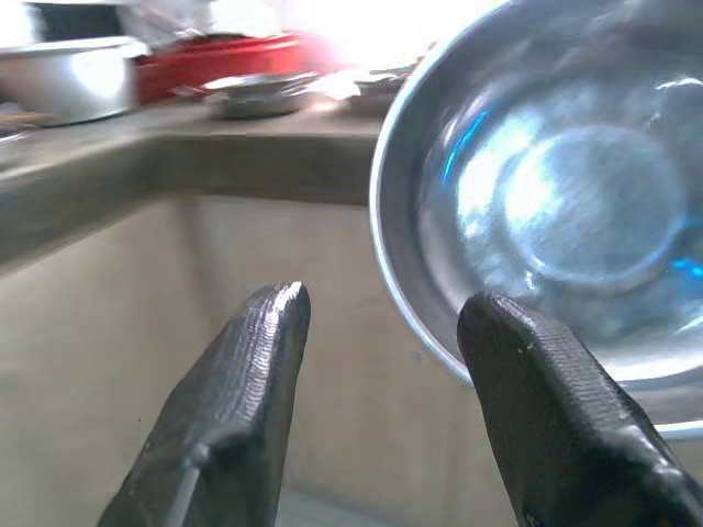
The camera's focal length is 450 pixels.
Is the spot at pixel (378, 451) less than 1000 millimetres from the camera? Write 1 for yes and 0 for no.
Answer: 1
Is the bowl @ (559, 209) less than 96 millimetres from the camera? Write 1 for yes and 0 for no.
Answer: 0
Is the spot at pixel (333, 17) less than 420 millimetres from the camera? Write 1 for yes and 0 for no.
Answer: 0
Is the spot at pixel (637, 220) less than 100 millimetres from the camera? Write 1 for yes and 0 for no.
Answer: 0
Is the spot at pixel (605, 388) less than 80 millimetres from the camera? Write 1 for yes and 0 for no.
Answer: 1
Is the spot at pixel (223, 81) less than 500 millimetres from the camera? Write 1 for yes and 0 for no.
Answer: 0
